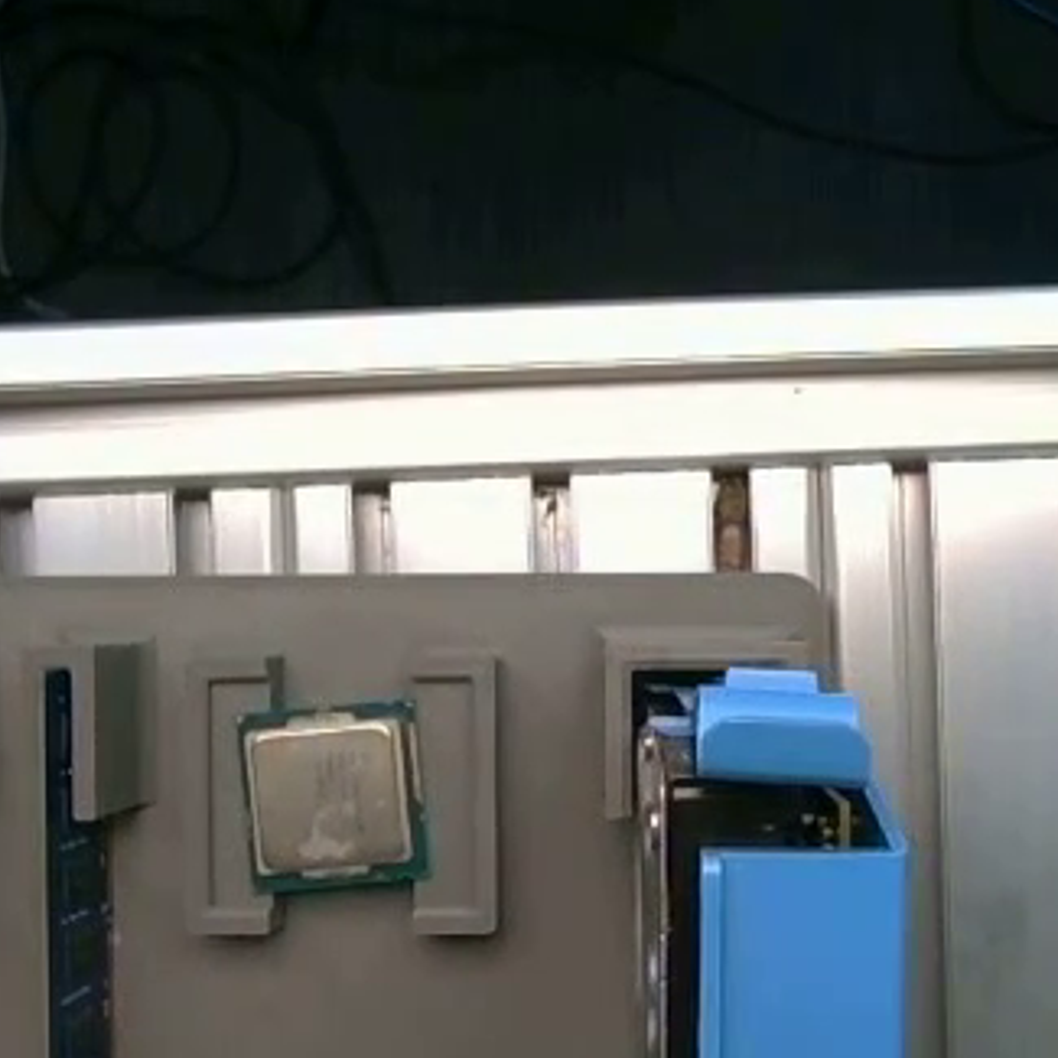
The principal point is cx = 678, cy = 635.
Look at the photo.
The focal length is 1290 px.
Q: Using a camera-centered coordinate system with x right, y down, z forward, where is the processor chip, in inches?
A: (-2.8, 1.3, 10.5)
